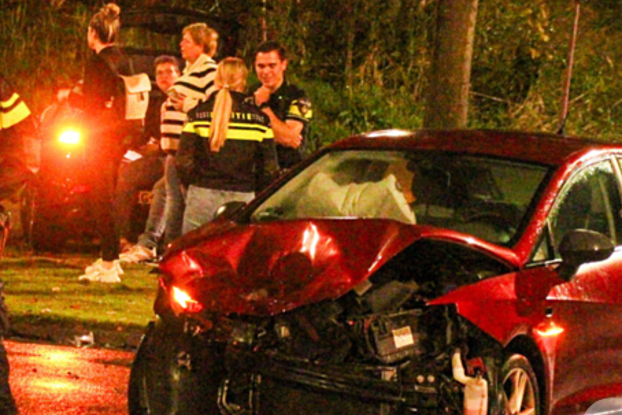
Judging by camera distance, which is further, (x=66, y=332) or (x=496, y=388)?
(x=66, y=332)

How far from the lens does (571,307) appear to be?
8.70 meters

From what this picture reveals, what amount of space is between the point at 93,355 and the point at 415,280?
361cm

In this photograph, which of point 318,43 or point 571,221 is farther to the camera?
point 318,43

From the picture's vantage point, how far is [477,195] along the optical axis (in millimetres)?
9204

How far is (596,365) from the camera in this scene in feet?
29.3

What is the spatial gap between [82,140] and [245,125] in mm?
2473

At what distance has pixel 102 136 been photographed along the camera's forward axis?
47.3ft

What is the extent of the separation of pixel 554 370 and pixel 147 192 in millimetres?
6616

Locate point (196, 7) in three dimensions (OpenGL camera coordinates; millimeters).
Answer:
(-1495, 2620, -24452)

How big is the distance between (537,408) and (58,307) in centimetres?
517

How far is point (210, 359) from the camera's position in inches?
323

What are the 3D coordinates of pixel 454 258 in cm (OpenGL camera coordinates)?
(63, -22, -840)

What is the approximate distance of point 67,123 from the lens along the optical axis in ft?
47.3

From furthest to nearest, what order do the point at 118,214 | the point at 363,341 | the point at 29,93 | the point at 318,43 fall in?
1. the point at 318,43
2. the point at 29,93
3. the point at 118,214
4. the point at 363,341

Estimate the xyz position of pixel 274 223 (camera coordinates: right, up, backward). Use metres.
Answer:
(-0.16, -0.07, -8.52)

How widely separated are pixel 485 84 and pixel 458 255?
17.7 m

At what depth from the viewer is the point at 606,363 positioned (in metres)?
9.00

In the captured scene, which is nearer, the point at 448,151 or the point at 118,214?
the point at 448,151

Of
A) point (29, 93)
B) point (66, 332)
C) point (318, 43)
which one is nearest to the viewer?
point (66, 332)

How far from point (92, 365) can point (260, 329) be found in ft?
10.3

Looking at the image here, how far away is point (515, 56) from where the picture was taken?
2615cm

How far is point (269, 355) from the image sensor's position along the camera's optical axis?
7.99 meters
